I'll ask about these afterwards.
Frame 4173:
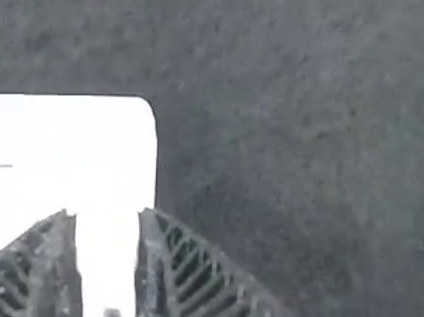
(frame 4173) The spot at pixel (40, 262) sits 10 centimetres from the camera.
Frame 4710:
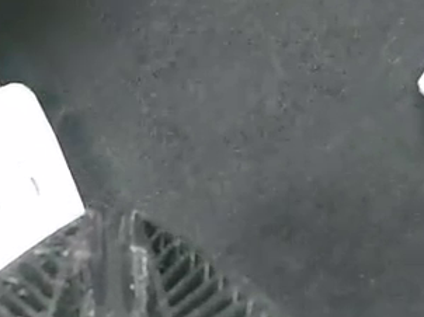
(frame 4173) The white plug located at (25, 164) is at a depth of 12 centimetres.
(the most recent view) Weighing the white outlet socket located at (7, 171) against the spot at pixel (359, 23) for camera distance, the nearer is the white outlet socket located at (7, 171).
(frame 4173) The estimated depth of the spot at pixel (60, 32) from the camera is 14 centimetres.
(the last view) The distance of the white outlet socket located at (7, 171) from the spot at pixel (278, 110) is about 9 centimetres.
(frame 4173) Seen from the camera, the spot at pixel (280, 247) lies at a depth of 15 centimetres.
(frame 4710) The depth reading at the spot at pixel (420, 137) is 22 centimetres.
